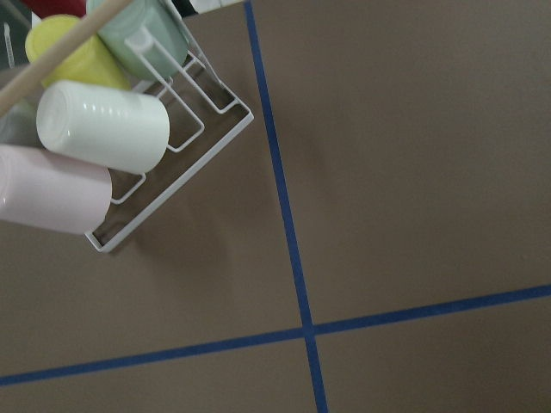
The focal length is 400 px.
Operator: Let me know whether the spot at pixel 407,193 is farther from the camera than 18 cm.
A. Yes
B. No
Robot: A
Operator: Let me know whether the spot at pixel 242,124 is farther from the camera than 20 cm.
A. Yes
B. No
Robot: A
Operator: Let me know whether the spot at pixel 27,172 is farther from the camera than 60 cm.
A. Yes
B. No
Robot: B
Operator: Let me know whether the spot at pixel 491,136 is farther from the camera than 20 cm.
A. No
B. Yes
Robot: B
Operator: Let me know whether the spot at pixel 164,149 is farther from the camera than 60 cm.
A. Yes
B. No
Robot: B
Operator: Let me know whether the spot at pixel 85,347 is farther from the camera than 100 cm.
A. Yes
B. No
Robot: B
